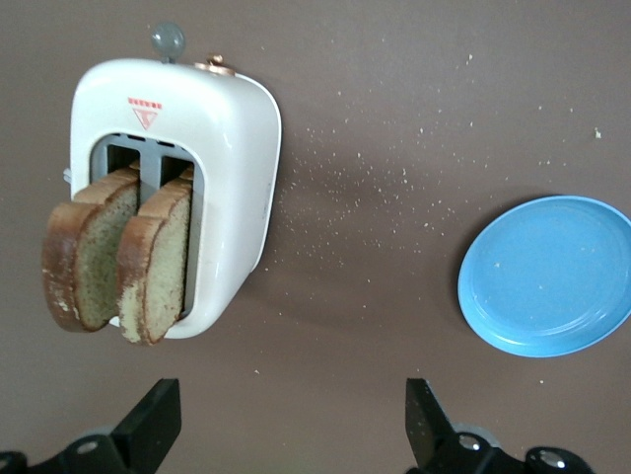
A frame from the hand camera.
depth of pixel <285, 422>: 56.0 centimeters
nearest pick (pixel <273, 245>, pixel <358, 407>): pixel <273, 245>
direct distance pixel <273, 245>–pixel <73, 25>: 31.4 centimeters
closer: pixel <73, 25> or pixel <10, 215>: pixel <73, 25>
